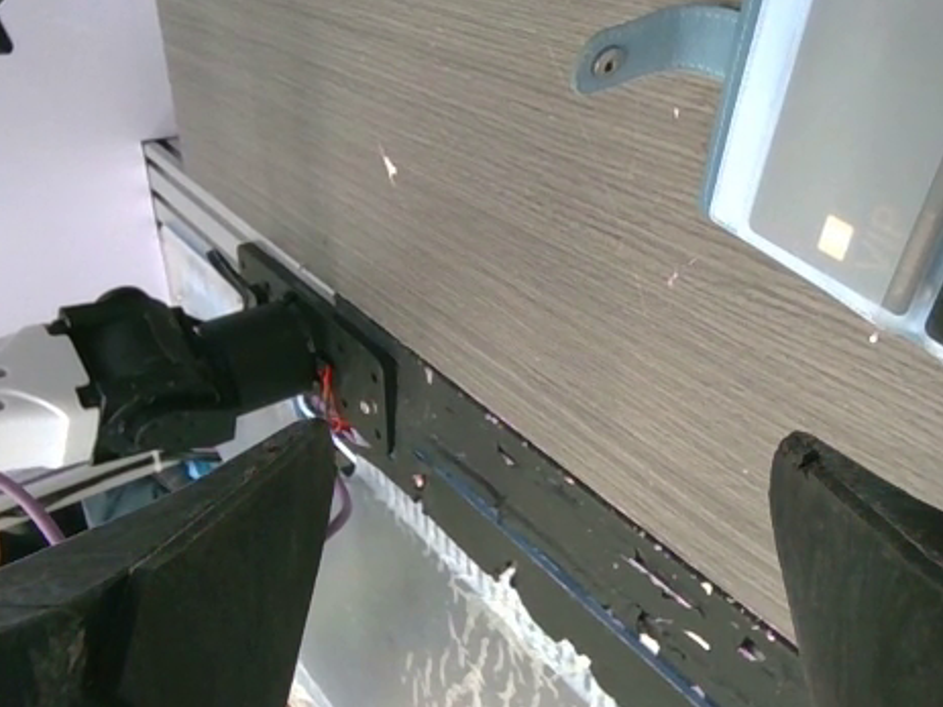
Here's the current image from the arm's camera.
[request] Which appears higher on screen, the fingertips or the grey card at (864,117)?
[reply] the grey card at (864,117)
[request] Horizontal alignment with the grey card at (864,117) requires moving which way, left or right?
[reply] right
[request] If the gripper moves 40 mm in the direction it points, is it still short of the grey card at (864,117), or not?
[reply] yep
